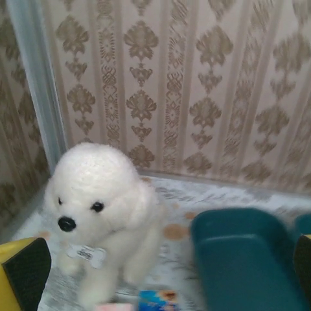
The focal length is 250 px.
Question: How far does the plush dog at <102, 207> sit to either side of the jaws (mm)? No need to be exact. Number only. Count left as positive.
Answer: 76

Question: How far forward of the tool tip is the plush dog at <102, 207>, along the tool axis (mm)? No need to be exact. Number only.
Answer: 165

